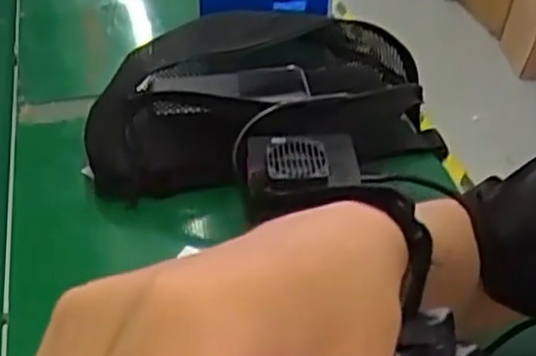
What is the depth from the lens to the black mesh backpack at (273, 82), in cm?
57.5
